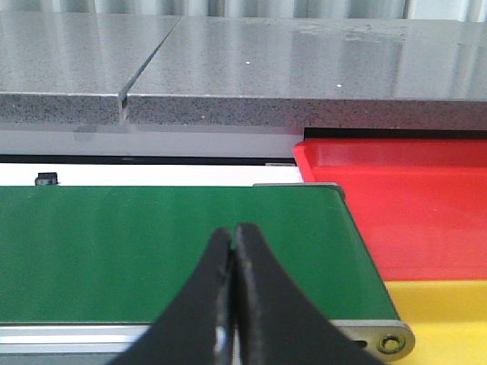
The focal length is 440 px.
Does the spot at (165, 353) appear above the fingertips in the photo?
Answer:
No.
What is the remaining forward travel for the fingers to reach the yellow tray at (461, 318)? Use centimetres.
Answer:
Approx. 15.8 cm.
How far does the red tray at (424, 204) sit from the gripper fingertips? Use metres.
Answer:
0.415 m away.
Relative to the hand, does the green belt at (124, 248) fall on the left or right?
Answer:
For the green belt at (124, 248), it's left.
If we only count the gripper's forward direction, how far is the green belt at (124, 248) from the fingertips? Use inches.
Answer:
6.1 in along the approach axis.
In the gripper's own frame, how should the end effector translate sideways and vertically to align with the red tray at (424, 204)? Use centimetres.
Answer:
In the gripper frame, pointing the fingers straight at the red tray at (424, 204) calls for a shift of 20.5 cm to the right and 16.1 cm down.
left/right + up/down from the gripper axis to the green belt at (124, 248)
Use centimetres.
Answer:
To line the gripper up with the green belt at (124, 248) in its own frame, it should move 7.3 cm to the left and 10.1 cm down.
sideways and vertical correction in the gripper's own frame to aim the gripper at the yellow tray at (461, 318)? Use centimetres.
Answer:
It's 16.4 cm to the right and 16.3 cm down in the gripper's frame.
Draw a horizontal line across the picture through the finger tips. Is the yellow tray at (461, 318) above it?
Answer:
No.
